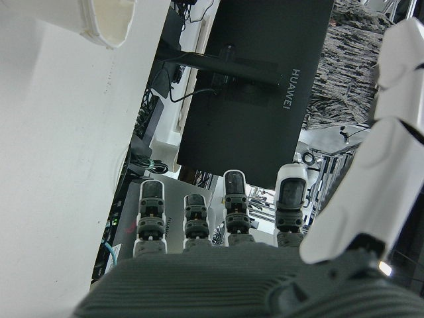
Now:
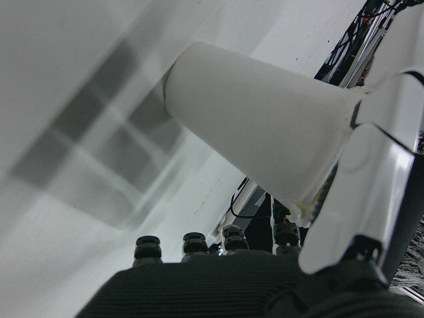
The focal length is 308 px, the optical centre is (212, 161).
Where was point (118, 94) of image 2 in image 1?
out of view
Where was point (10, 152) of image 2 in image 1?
out of view
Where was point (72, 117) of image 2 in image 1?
out of view
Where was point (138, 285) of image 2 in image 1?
on the gripper
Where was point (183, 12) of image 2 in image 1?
out of view
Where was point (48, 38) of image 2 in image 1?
out of view
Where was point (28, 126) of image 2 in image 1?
out of view
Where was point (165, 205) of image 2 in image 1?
[64, 83]
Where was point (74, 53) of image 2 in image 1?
out of view
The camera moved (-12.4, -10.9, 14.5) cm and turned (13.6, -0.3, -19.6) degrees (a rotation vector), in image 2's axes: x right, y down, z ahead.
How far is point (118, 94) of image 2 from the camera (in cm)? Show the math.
In image 1: out of view, so can't triangulate
Estimated depth ~ 15.6 cm
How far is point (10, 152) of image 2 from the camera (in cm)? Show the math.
In image 1: out of view, so can't triangulate
Estimated depth ~ 12.2 cm
